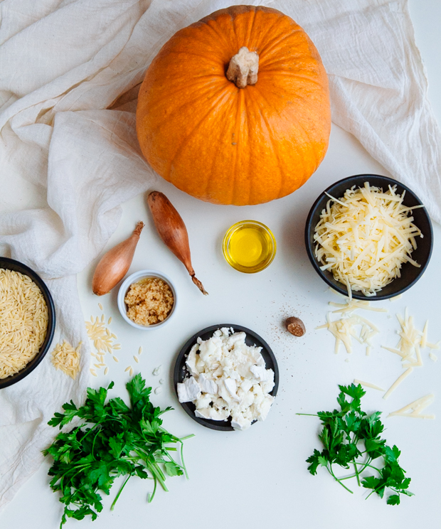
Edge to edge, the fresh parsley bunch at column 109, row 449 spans 165 millimeters.
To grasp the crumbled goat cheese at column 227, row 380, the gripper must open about 107 millimeters.
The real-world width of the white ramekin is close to 70 millimeters.
